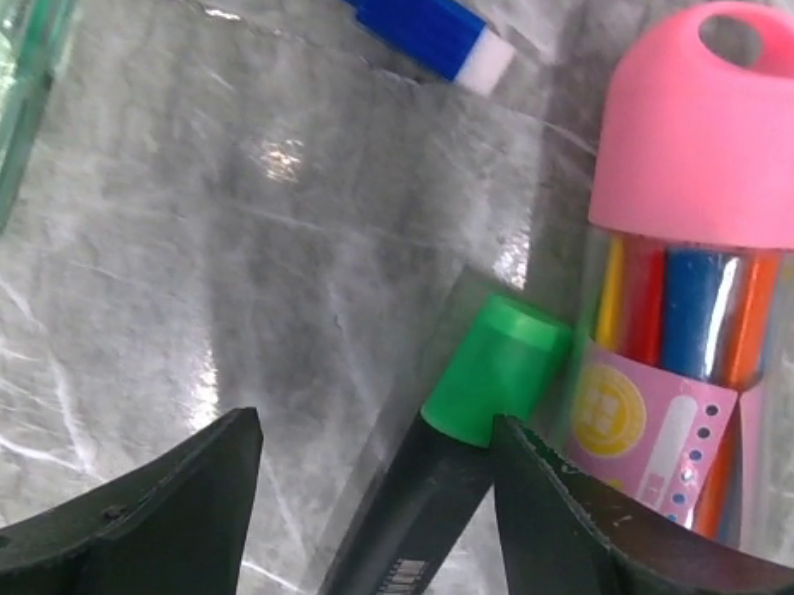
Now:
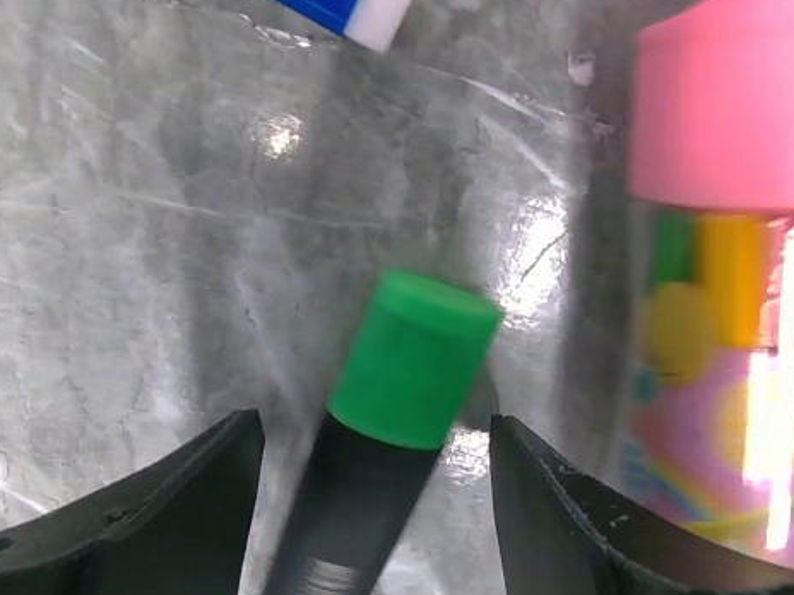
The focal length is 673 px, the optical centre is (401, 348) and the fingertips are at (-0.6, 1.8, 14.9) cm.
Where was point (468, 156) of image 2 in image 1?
[544, 190]
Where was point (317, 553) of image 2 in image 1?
[395, 548]
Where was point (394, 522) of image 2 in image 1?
[464, 520]
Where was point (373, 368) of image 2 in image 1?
[466, 377]
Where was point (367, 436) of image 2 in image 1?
[456, 439]
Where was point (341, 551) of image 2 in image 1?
[418, 547]
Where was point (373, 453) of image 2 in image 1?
[461, 456]
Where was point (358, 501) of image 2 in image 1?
[441, 500]
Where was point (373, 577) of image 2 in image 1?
[433, 572]
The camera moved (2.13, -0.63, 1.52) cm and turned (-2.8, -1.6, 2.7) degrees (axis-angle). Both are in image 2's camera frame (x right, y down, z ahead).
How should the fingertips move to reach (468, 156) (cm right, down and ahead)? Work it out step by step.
In image 1: (544, 190)
Lens distortion: small
Corrected for the turn = (544, 190) rotated by (2.8, 1.6, -2.7) degrees = (557, 147)
Shift in x = 557 − 468 = 89 px
Pixels from centre = 557 − 401 = 156 px
Depth = (focal length × move right − pixels from centre × move ahead) / shift = (673 × 2.13 − 156 × 1.52) / 89 = (1433.49 − 237.12) / 89 = 1196.37 / 89 = 13.4 cm
Right of the camera = (x − centre x) × depth / focal length = (468 − 401) × 13.4 / 673 = 1.3 cm
Down from the camera = (y − centre y) × depth / focal length = (156 − 348) × 13.4 / 673 = -3.8 cm
From the fingertips = (right, down, depth) − fingertips = (1.3, -3.8, 13.4) − (-0.6, 1.8, 14.9) = (1.9, -5.6, -1.5) cm
Between the fingers? no
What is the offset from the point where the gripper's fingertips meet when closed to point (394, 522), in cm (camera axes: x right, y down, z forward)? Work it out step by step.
In image 1: (464, 520)
Lens distortion: small
Corrected for the turn = (464, 520) rotated by (2.8, 1.6, -2.7) degrees = (489, 482)
Shift in x = 489 − 394 = 95 px
Pixels from centre = 489 − 401 = 88 px
Depth = (focal length × move right − pixels from centre × move ahead) / shift = (673 × 2.13 − 88 × 1.52) / 95 = (1433.49 − 133.76) / 95 = 1299.73 / 95 = 13.7 cm
Right of the camera = (x − centre x) × depth / focal length = (394 − 401) × 13.7 / 673 = -0.1 cm
Down from the camera = (y − centre y) × depth / focal length = (522 − 348) × 13.7 / 673 = 3.5 cm
From the fingertips = (right, down, depth) − fingertips = (-0.1, 3.5, 13.7) − (-0.6, 1.8, 14.9) = (0.5, 1.7, -1.2) cm
Between the fingers? yes
